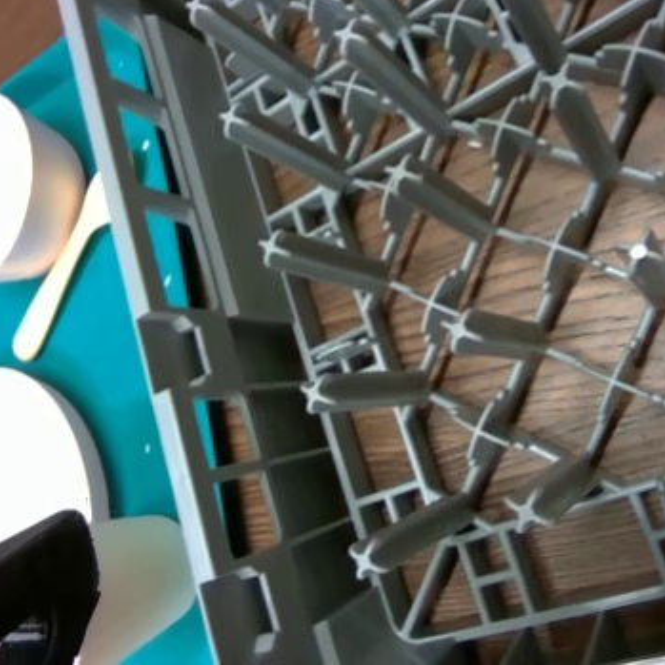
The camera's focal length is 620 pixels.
Operator: find the forward offset of the white bowl located at x=0, y=176 from the fingertips along the approach axis
Tell me briefly.
Robot: Estimated 0.290 m.
Operator: If you want to line up with the white bowl located at x=0, y=176, is it a left or a right move? Tell me briefly.
Robot: Hmm, left.
